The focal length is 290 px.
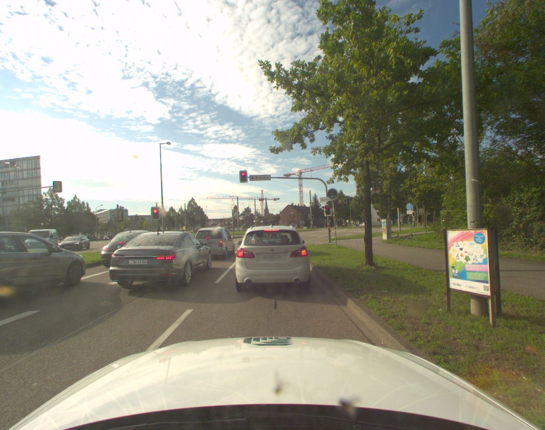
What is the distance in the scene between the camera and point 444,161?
12.1m

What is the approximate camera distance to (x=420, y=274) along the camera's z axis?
24.4 ft

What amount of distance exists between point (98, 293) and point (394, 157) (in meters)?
10.2

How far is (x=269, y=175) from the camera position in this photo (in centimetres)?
2442

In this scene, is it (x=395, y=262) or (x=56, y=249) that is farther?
(x=395, y=262)

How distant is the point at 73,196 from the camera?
77.2 metres

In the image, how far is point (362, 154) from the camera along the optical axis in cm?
763

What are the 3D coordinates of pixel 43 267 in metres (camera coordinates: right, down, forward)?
(-5.56, 1.27, 6.93)

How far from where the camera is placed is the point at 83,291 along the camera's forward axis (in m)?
7.00

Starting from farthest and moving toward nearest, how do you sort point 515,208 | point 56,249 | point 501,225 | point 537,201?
1. point 501,225
2. point 515,208
3. point 537,201
4. point 56,249

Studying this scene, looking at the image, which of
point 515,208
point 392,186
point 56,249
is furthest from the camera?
point 392,186

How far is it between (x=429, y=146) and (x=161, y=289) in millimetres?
7838

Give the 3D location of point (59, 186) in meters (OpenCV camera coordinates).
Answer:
(-18.36, -2.42, 24.91)

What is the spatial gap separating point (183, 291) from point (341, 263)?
542cm

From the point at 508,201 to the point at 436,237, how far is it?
12427mm

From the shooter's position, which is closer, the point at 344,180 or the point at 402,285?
the point at 402,285

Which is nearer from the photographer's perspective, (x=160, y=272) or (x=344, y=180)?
(x=160, y=272)

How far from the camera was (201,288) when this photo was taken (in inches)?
293

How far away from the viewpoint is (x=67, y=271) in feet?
25.7

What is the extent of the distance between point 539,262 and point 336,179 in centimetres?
616

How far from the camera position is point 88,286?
7.83m

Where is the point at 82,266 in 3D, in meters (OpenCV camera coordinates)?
(-5.64, 1.51, 8.50)

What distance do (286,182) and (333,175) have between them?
1409 centimetres
